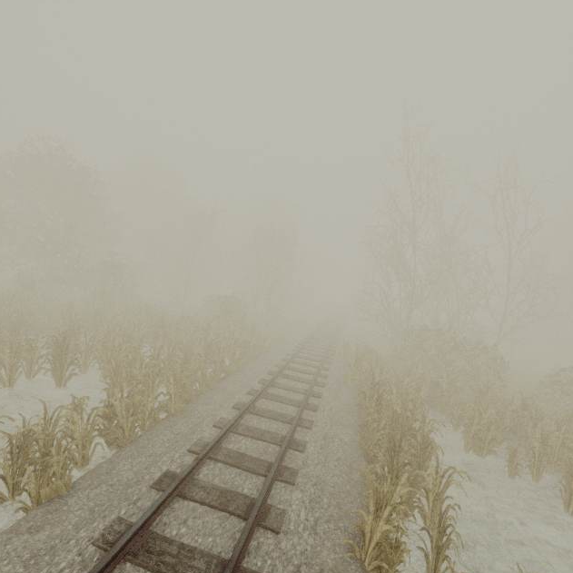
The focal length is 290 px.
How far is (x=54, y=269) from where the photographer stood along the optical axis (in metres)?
20.6

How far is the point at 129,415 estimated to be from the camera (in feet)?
23.6

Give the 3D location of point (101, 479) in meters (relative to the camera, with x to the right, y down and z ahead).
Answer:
(-3.58, 3.73, 5.59)

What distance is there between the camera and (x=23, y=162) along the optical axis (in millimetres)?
19664

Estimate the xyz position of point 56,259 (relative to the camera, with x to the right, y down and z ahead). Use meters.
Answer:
(-16.08, -1.87, 20.28)

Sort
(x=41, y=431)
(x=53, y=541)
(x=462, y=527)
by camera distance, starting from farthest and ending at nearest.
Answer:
(x=462, y=527), (x=41, y=431), (x=53, y=541)

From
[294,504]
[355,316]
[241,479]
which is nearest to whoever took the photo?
[294,504]

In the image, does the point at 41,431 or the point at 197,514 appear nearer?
the point at 197,514

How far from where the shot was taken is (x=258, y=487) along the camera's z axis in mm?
5801

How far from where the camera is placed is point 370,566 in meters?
4.66

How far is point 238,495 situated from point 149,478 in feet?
5.81

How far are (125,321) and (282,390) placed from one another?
9.49m

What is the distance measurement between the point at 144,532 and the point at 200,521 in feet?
2.77

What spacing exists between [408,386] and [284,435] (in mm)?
6524

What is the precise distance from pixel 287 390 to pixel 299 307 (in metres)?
33.9

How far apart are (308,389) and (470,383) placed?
10.8m

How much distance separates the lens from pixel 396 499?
567 centimetres

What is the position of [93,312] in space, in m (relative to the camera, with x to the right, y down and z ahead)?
(-11.83, 1.64, 17.72)

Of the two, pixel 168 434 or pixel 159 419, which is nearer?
pixel 168 434

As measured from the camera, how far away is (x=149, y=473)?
5.75 m

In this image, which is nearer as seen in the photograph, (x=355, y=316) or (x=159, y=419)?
(x=159, y=419)

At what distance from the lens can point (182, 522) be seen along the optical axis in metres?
4.75

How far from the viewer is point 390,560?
4.36m
